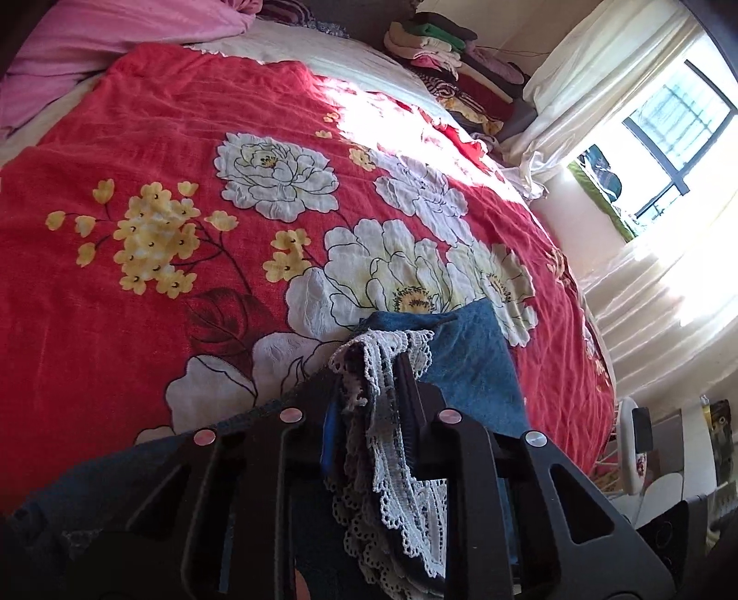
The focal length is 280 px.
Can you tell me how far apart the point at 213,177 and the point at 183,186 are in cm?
2.6

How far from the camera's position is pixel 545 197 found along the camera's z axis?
4.668 feet

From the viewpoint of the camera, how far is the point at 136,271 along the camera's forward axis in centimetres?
12.6

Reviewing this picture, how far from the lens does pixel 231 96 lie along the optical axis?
267 millimetres

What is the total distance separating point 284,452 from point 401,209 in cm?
24.9

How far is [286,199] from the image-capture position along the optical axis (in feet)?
0.662

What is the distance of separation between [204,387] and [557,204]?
2.033 meters

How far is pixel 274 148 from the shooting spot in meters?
0.218

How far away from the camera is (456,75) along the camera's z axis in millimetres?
1263

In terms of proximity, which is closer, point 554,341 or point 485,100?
point 554,341

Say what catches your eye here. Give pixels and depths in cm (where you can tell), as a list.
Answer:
- pink quilt (92, 46)
- red floral bedspread (185, 162): 16.8 cm
- curtained window (646, 139)

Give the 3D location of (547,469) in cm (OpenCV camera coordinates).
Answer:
(4.4, 4.3, 4.9)

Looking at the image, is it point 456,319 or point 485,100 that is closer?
point 456,319

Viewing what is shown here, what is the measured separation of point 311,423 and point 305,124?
0.326 meters

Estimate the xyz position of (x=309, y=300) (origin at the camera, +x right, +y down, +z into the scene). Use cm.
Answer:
(-3.6, 0.4, 17.2)

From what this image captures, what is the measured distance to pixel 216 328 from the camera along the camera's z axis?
13.7 cm

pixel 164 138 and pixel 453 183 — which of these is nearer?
pixel 164 138

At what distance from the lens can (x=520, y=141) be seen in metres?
1.406
